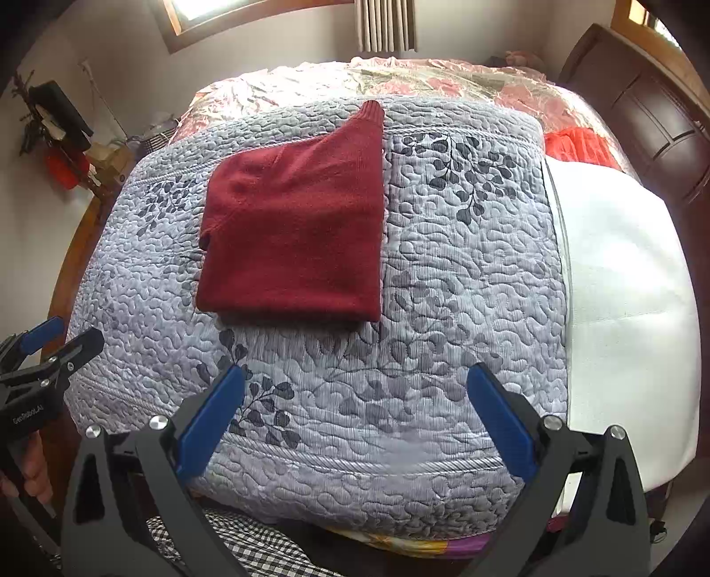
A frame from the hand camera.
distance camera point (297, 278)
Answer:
about 0.321 m
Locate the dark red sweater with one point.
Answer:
(297, 240)
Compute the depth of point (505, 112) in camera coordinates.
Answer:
about 0.382 m
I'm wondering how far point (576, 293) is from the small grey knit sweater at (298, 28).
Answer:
This photo doesn't show any small grey knit sweater.
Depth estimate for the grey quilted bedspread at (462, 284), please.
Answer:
about 0.325 m
